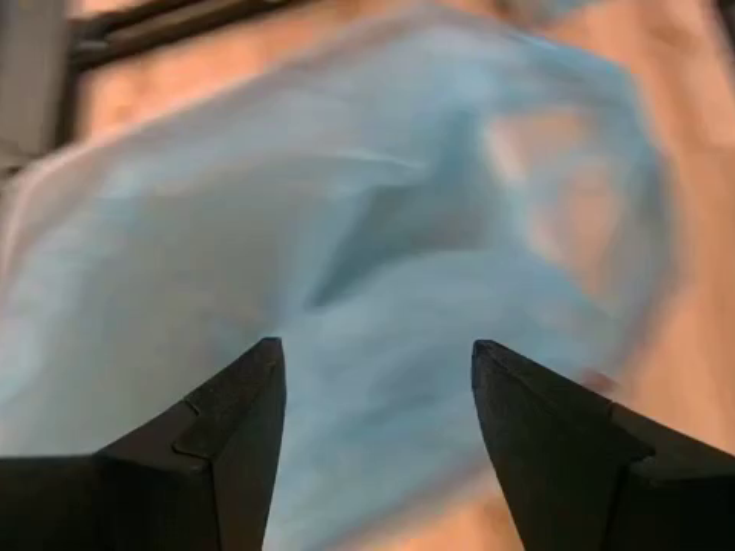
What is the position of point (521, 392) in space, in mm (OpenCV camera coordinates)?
(26, 20, 84)

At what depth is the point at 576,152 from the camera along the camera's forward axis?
1.506ft

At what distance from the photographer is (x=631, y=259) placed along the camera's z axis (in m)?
0.425

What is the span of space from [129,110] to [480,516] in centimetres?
62.1

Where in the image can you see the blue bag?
(352,199)

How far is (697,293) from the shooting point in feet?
1.329

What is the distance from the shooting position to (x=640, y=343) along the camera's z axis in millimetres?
404

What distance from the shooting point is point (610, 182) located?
448 millimetres

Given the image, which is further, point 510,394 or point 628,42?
point 628,42

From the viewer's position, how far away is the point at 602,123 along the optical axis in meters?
0.465

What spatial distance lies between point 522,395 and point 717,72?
0.512 m

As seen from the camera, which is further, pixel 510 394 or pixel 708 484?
pixel 510 394

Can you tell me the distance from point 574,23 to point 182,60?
0.469 meters

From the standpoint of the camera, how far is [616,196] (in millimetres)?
444

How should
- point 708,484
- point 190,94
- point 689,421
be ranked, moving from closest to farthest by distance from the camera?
point 708,484 < point 689,421 < point 190,94

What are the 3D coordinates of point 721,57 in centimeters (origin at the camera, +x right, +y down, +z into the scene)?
(31.8, -19.6, 46.1)

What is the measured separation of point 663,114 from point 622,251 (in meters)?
0.138

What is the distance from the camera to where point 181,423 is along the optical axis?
0.066m
